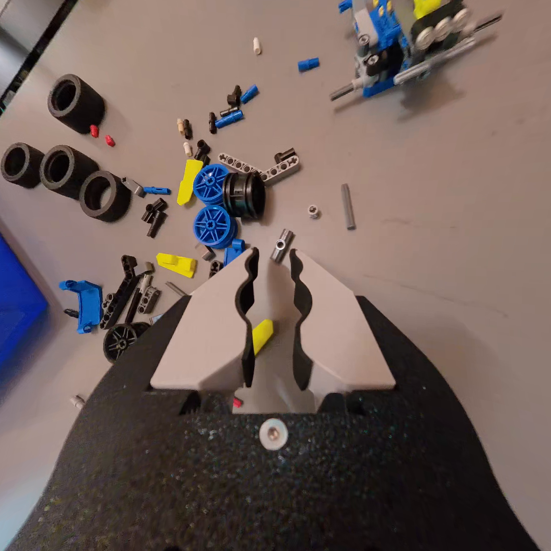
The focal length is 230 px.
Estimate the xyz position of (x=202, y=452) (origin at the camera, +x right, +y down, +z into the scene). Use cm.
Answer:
(-1.5, 3.6, 4.7)

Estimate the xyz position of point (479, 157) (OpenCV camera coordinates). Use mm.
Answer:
(127, -73, 144)

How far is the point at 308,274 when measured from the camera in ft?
0.36

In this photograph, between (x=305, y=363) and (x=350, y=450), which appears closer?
(x=350, y=450)

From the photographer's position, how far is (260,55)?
190 mm

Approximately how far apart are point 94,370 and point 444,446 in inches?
9.92

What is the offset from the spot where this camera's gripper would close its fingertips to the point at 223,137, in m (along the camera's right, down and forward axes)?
(-0.044, -0.100, 0.040)

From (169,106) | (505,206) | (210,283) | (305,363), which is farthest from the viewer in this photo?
(169,106)

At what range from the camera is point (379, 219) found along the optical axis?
6.13 inches

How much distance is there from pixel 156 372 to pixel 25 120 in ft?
1.22

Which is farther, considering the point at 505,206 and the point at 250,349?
the point at 505,206

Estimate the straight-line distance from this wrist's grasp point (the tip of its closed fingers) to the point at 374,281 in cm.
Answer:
6.8

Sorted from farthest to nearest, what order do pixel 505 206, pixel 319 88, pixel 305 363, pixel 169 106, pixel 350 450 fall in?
pixel 169 106, pixel 319 88, pixel 505 206, pixel 305 363, pixel 350 450

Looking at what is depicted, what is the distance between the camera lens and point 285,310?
0.544 feet

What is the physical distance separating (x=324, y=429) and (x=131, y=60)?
33.6cm

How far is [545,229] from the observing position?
13.2 centimetres

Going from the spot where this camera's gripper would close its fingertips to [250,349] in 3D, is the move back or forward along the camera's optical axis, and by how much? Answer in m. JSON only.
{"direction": "back", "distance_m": 0.078}

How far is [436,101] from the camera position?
153mm

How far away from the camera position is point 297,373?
0.08 meters

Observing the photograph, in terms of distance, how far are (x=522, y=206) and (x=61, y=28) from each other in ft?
1.53

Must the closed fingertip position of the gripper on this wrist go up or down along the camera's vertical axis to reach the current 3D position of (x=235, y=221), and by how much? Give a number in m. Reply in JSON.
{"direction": "up", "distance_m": 0.027}

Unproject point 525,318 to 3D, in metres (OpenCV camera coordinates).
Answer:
(0.141, 0.024, 0.131)

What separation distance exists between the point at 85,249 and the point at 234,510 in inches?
10.12

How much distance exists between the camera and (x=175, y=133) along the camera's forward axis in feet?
0.67

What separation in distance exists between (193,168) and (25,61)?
286 millimetres

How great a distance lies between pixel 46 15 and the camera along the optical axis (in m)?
0.27

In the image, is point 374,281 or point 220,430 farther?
point 374,281
